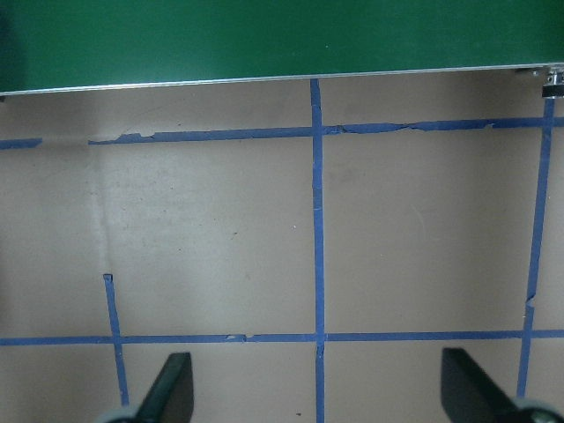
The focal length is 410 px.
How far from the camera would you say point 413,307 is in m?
0.476

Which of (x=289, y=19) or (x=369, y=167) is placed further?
(x=369, y=167)

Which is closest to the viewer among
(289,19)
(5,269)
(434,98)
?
(289,19)

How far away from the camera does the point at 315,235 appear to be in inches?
18.20

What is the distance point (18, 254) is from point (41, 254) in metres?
0.029

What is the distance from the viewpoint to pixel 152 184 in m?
0.457

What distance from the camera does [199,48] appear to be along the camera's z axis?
0.357m

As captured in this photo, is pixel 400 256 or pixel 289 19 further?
pixel 400 256

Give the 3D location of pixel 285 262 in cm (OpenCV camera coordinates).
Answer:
(-0.1, 5.9, 47.0)

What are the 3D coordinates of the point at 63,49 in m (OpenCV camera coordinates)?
(-0.199, -0.144, 0.362)

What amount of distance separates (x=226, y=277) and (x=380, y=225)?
18.7 cm

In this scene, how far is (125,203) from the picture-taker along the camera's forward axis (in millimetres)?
463

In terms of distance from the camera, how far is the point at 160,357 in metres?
0.503

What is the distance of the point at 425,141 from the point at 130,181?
32.6 cm

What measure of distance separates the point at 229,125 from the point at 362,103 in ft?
0.471

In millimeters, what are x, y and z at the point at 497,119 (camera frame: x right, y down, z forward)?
(223, -96, 428)

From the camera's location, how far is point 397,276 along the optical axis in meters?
0.468

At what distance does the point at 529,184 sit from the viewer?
44.1cm

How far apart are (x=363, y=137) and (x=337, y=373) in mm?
284

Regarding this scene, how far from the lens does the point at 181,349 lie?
49.9 cm

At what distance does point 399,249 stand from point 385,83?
18.3 cm

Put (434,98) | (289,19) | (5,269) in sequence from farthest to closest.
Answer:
(5,269) > (434,98) > (289,19)
